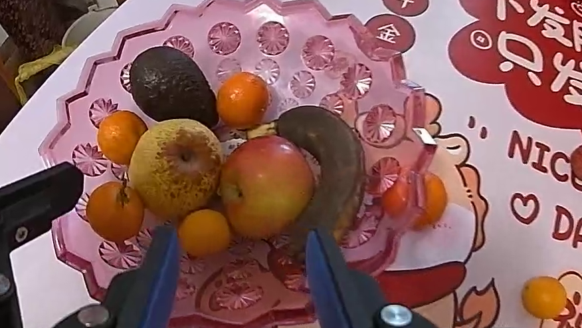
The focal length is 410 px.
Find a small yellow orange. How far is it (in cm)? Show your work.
Pixel: (202, 231)
Edge pixels: (199, 209), (208, 255)
Apparent size = √((208 - 199)² + (255 - 209)²) = 47 px
True size ≈ 3.1 cm
Distance from the camera = focal length × true size / apparent size = 410 × 3.1 / 47 = 27.0 cm
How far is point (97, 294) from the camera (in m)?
0.214
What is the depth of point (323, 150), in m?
0.278
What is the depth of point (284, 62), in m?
0.352
